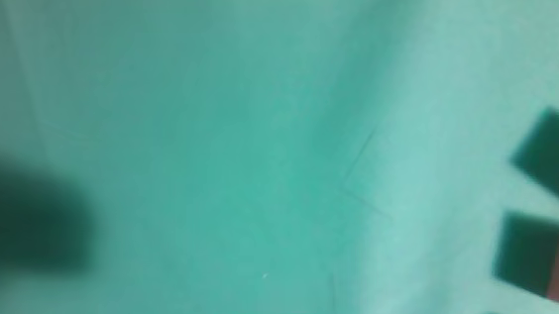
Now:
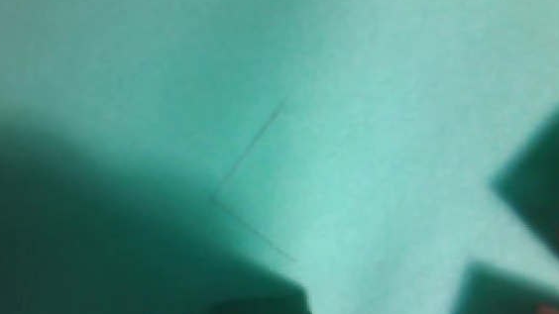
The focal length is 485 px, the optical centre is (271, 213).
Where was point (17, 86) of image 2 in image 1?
[237, 142]
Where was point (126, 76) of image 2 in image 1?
[289, 129]
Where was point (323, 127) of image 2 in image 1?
[398, 141]
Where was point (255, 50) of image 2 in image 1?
[354, 105]
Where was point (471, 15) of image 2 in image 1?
[478, 66]
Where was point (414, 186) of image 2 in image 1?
[459, 168]
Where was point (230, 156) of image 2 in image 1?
[347, 163]
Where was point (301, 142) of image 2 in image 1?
[386, 150]
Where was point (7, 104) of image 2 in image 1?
[233, 151]
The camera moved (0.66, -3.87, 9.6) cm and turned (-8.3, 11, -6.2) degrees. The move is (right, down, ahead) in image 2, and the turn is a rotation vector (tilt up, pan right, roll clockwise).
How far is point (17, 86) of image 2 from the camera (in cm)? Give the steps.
Match in image 1: (237, 142)
Lens distortion: small
With the camera's turn undone = (237, 142) rotated by (8.3, -11, 6.2) degrees = (151, 56)
Disparity in x = 151 - 17 = 134 px
Pixels from centre = 151 - 271 = -120 px
Depth = (focal length * move right - pixels from centre * move ahead) / disparity = (485 * 0.66 - (-120) * 9.6) / 134 = (320.1 - (-1152)) / 134 = 1472.1 / 134 = 11.0 cm
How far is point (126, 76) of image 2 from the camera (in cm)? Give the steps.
Match in image 1: (289, 129)
Lens distortion: small
With the camera's turn undone = (289, 129) rotated by (8.3, -11, 6.2) degrees = (208, 50)
Disparity in x = 208 - 126 = 82 px
Pixels from centre = 208 - 271 = -63 px
Depth = (focal length * move right - pixels from centre * move ahead) / disparity = (485 * 0.66 - (-63) * 9.6) / 82 = (320.1 - (-604.8)) / 82 = 924.9 / 82 = 11.3 cm
